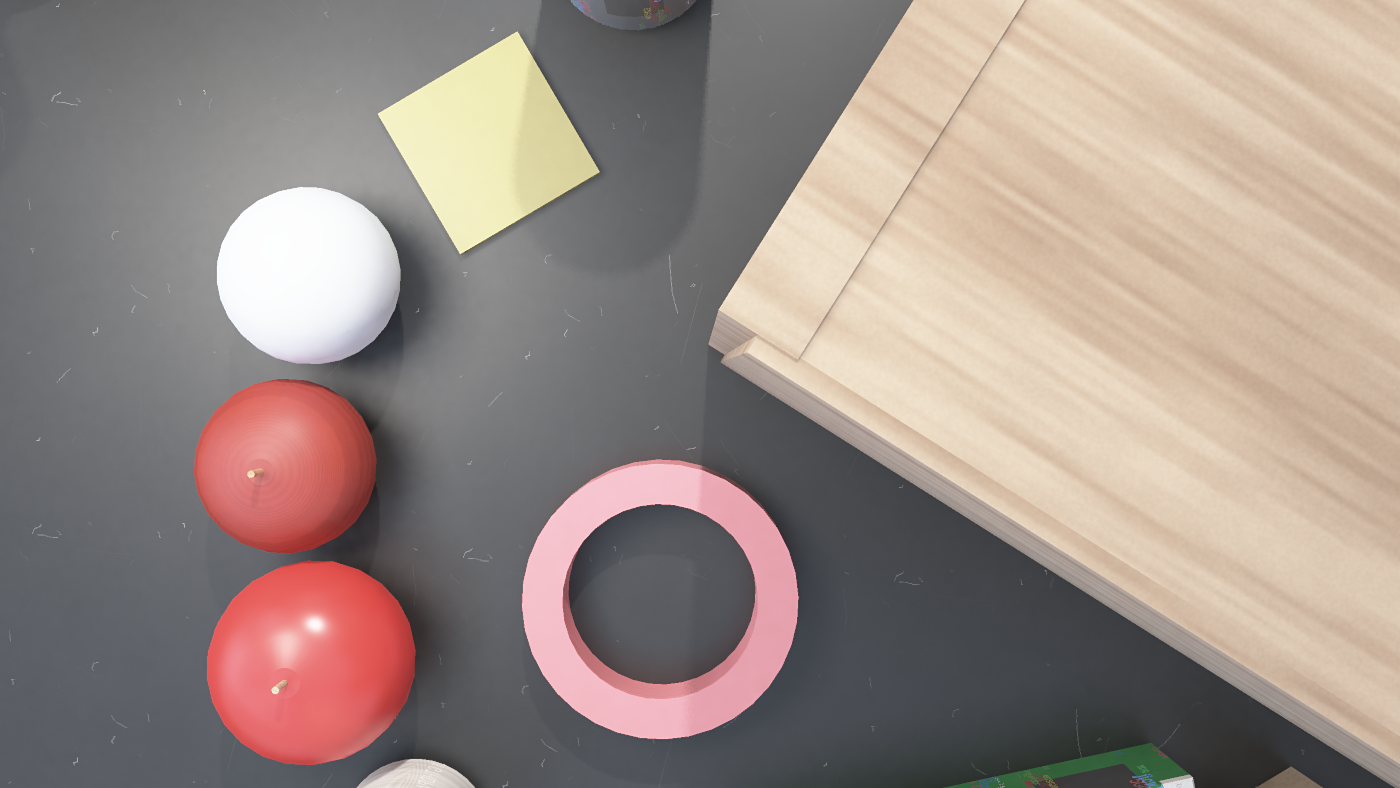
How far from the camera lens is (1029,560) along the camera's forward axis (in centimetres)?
53.4

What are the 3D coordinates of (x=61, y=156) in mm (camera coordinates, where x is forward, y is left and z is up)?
(531, 258, 96)

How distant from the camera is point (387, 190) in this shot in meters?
0.532

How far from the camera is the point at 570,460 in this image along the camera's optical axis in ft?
1.751

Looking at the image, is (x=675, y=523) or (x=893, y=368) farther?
(x=675, y=523)

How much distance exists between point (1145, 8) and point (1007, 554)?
1.121 feet

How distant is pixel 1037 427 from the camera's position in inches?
8.80

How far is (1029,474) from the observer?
0.734 feet

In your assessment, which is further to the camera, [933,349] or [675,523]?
[675,523]

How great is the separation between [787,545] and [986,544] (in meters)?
0.081

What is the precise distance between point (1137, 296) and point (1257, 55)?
45 millimetres

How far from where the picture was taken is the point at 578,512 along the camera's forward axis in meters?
0.510

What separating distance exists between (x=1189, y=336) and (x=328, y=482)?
33.9 centimetres

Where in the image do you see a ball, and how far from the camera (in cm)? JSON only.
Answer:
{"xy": [308, 275], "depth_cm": 46.7}

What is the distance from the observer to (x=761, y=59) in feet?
1.741

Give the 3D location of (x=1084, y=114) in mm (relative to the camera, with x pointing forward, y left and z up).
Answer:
(223, -65, 47)

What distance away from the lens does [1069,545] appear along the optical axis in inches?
8.82

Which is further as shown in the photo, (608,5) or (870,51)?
(870,51)
